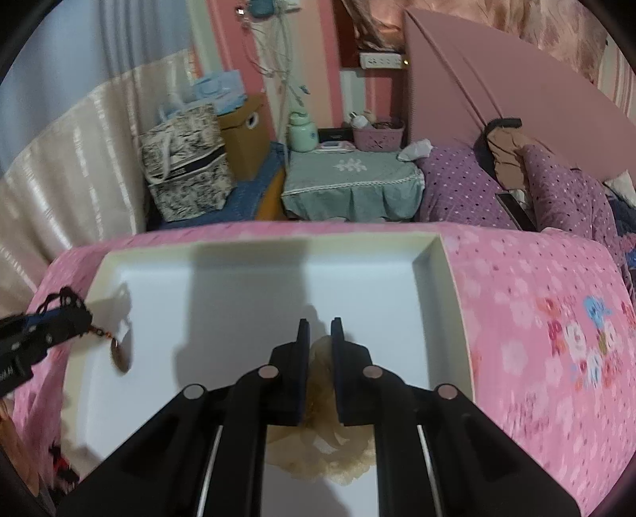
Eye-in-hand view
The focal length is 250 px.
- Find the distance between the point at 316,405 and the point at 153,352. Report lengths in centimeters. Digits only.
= 16.4
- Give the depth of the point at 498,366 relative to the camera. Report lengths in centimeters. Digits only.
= 12.3
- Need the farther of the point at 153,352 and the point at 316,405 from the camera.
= point at 153,352
